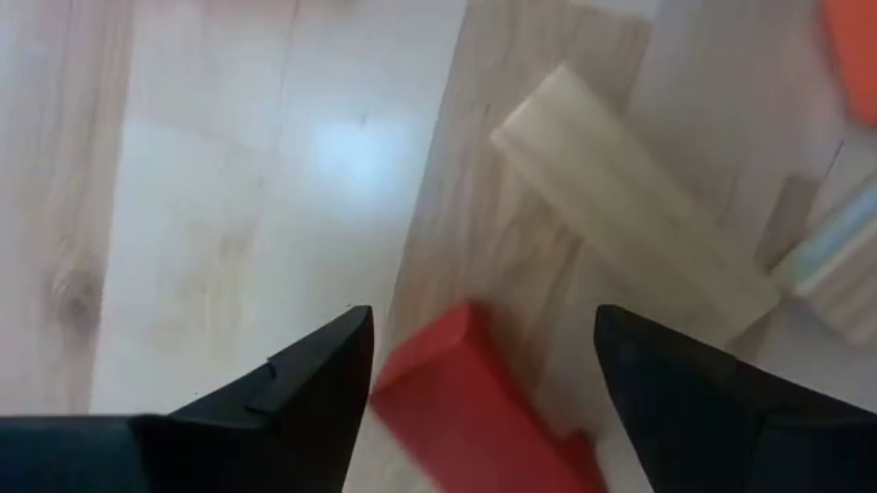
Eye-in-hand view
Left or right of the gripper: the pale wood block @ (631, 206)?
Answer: Should be right.
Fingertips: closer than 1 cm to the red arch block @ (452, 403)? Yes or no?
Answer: No
